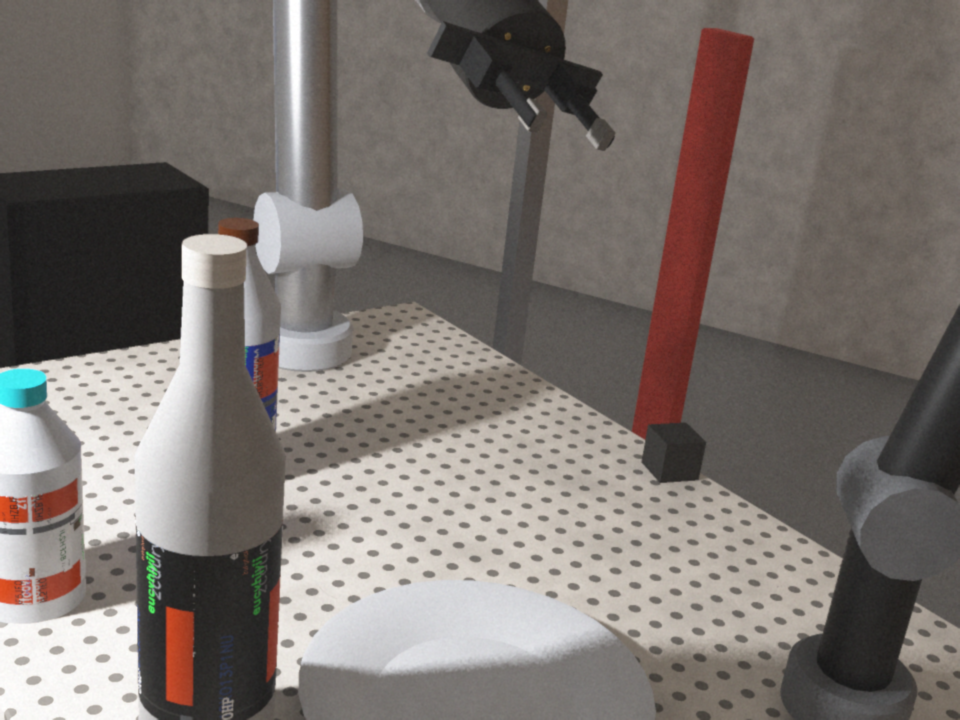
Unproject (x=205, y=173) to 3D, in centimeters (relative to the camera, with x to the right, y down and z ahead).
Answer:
(-113.2, -76.9, 483.5)

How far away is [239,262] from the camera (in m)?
0.56

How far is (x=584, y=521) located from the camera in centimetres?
95.0

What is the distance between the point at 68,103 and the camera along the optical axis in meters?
4.59

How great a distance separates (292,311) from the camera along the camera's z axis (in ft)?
3.78

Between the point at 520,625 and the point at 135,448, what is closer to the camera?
the point at 520,625

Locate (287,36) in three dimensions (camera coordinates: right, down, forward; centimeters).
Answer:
(-17.6, -29.6, 107.4)

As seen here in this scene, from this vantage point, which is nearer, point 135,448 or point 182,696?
point 182,696

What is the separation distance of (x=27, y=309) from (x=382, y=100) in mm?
2037

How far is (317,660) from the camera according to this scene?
730 mm

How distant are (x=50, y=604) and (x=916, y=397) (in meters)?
0.55

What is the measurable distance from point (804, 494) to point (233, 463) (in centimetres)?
262.3

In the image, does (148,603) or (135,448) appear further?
(135,448)

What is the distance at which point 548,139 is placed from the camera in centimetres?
224.4

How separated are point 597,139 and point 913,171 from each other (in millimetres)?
3157

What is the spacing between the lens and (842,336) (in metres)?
3.87

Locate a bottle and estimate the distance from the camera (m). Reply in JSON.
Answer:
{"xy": [209, 514], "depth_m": 0.576}

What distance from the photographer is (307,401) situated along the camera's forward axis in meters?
1.10
